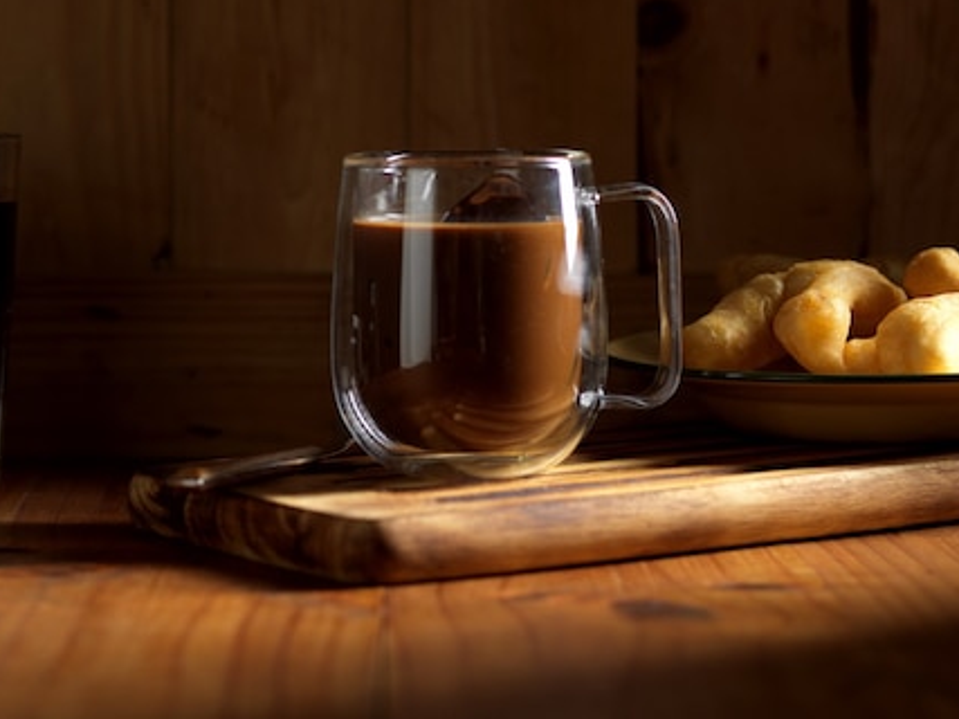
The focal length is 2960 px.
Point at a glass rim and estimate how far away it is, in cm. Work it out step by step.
Position in the image: (463, 158)
Endpoints: (344, 158), (589, 156)
Span in pixels = √((589 − 344)² + (158 − 156)²) = 245 px
Actual span ≈ 8.2 cm
Distance = focal length × actual span / span in pixels = 2960 × 8.2 / 245 = 99.1 cm
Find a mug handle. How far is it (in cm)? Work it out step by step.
Position in the image: (665, 295)
Endpoints: (650, 185), (659, 405)
Span in pixels = √((659 − 650)² + (405 − 185)²) = 220 px
Actual span ≈ 7.7 cm
Distance = focal length × actual span / span in pixels = 2960 × 7.7 / 220 = 103.6 cm
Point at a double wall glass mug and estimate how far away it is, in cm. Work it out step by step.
Position in the image: (483, 308)
Endpoints: (376, 457), (587, 156)
Span in pixels = √((587 − 376)² + (457 − 156)²) = 368 px
Actual span ≈ 12.3 cm
Distance = focal length × actual span / span in pixels = 2960 × 12.3 / 368 = 98.9 cm
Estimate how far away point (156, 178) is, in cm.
119.3
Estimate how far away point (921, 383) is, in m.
1.032
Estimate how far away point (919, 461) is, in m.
1.035
